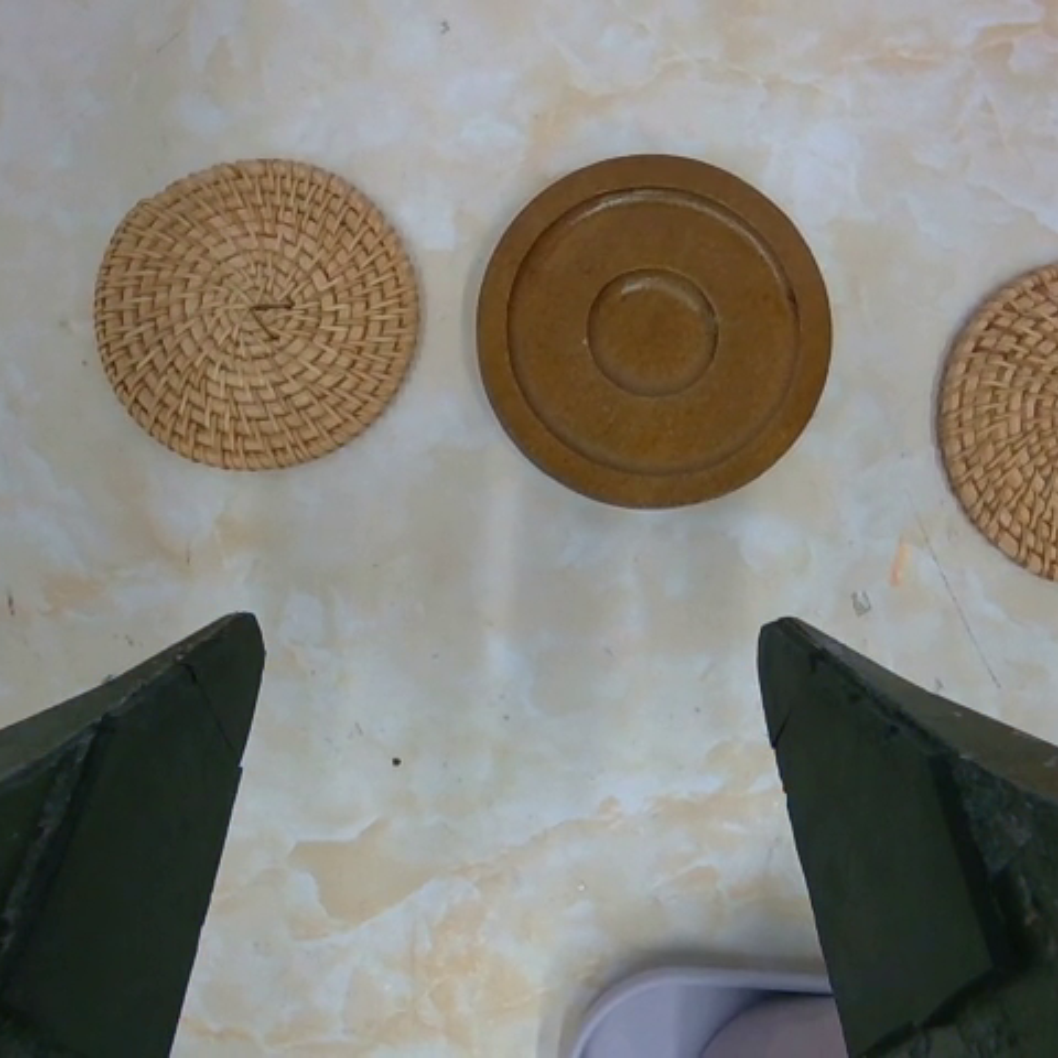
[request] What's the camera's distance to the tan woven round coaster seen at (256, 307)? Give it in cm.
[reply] 26.3
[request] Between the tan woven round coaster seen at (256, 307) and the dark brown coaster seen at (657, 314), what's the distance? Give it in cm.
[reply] 12.3
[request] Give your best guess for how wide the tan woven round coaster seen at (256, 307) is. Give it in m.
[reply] 0.099
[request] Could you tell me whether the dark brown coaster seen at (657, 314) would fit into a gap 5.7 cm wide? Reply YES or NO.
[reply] NO.
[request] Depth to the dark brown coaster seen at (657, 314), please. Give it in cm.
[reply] 26.7
